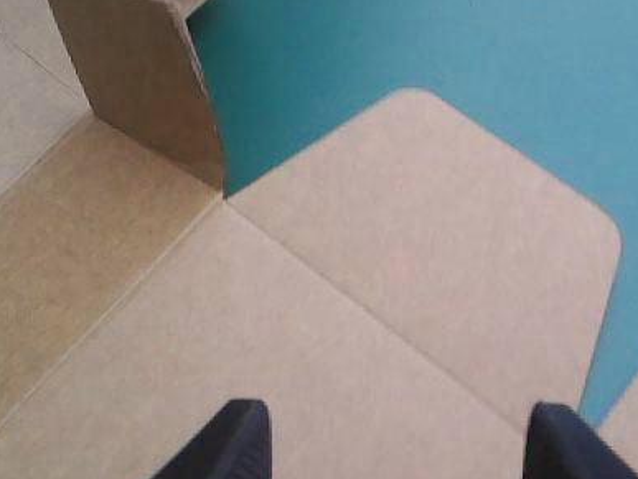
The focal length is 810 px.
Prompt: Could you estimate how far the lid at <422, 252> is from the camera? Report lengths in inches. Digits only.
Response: 14.5

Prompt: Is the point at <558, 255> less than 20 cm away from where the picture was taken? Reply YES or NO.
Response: NO

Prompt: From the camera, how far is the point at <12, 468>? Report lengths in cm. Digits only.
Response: 32.2

